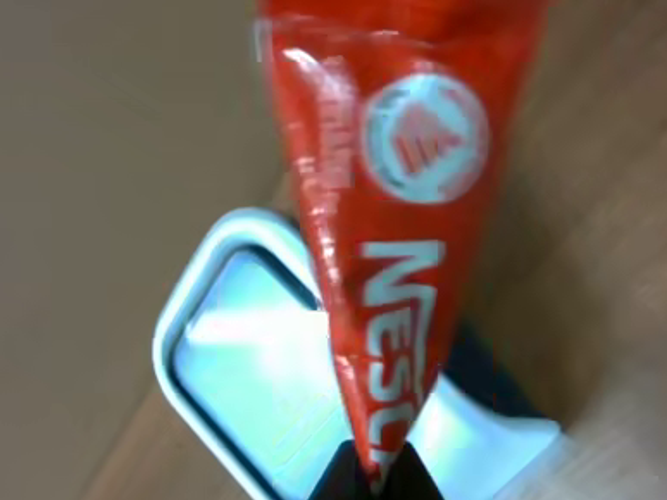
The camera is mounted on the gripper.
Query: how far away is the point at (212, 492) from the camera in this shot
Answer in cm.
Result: 34.5 centimetres
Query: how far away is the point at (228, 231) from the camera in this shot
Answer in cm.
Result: 19.7 centimetres
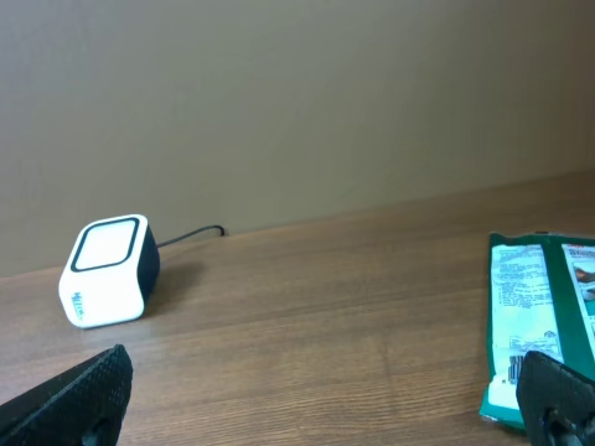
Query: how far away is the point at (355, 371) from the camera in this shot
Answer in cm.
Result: 34.1 centimetres
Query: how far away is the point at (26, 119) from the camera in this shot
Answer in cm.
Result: 57.2 centimetres
